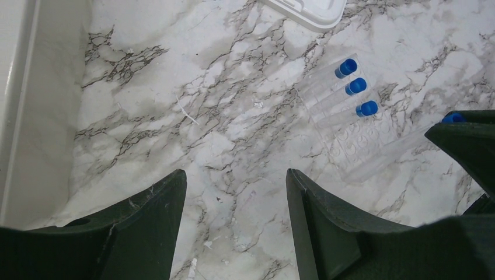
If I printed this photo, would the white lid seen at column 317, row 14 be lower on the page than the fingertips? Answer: No.
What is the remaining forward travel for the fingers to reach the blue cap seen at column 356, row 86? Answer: 10.3 centimeters ahead.
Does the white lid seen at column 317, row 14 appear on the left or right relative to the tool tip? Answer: Right, that's it.
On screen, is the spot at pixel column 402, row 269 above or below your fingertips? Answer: The spot at pixel column 402, row 269 appears below the fingertips in the picture.
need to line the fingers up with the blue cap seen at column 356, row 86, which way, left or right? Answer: I'd say right.
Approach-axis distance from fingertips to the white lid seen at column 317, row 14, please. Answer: 24.1 centimeters more.
